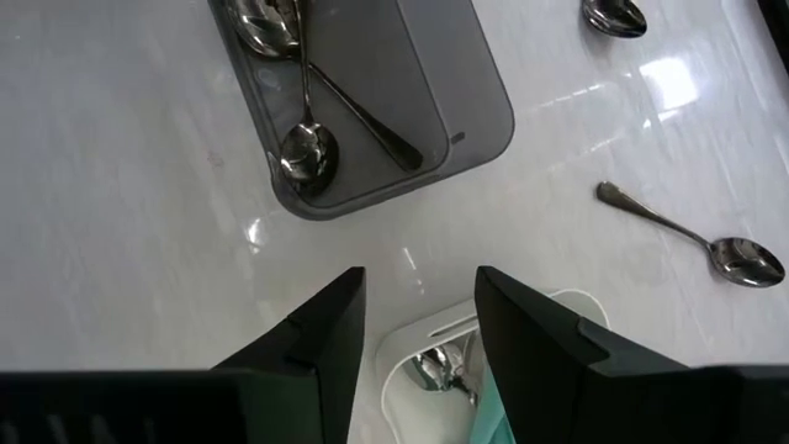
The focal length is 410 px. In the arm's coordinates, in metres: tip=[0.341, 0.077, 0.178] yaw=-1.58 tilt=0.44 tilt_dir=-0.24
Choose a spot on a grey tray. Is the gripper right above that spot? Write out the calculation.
Grey tray: pixel (371, 99)
Spot straight below the gripper: (382, 263)
Error right in the image ≈ -0.008 m
Error up in the image ≈ 0.119 m
Image right, in the arm's axes = (cos(yaw), sin(yaw)) = (cos(-1.58), sin(-1.58)) = (-0.009, -1.000)
Image up, in the arm's axes = (-sin(yaw), cos(yaw)) = (1.000, -0.009)
Move = error right * image right + error up * image up = -0.008 * (-0.009, -1.000) + 0.119 * (1.000, -0.009) = (0.119, 0.007) m
New position = tip + move = (0.341, 0.077) + (0.119, 0.007) = (0.460, 0.084) m
Distance to move = sqrt(0.119^2 + 0.007^2) = 0.119 m
Lined up (within 0.02 m)? 0.119 >= 0.02, so no
